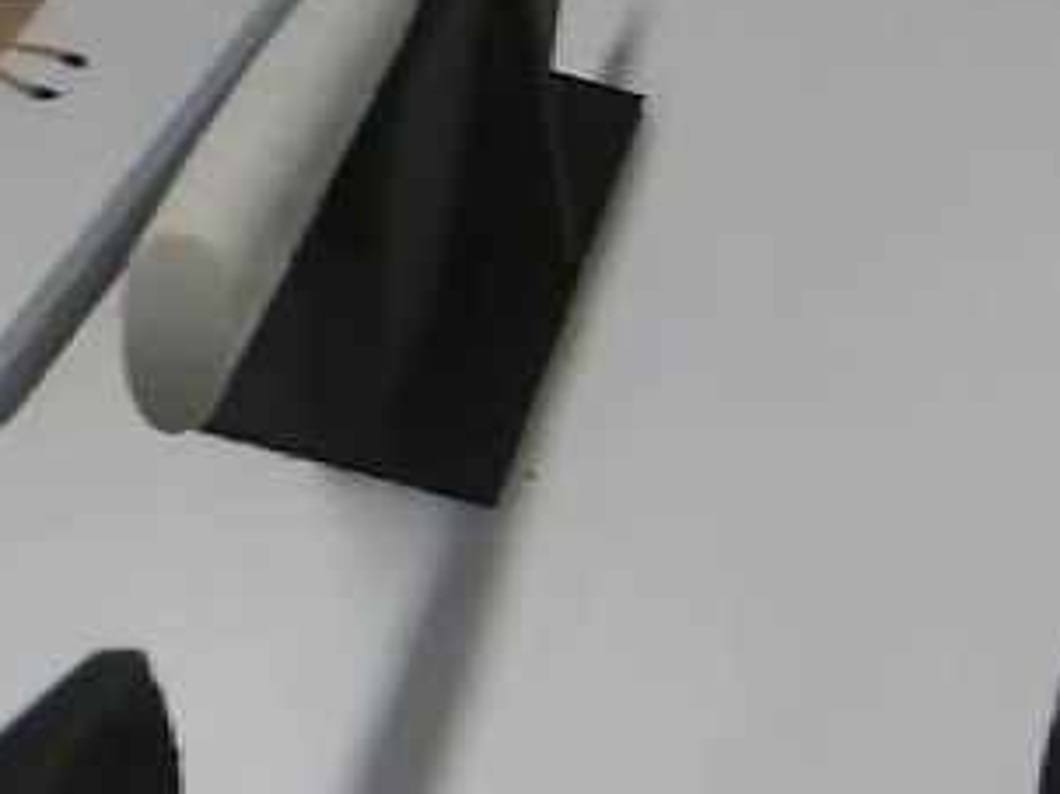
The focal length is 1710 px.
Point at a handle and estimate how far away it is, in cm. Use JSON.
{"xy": [232, 222], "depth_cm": 26.2}
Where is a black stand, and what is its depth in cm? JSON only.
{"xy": [397, 362], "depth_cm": 39.2}
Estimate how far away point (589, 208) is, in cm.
47.4
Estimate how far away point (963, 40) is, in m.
0.546
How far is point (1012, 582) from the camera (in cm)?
41.9
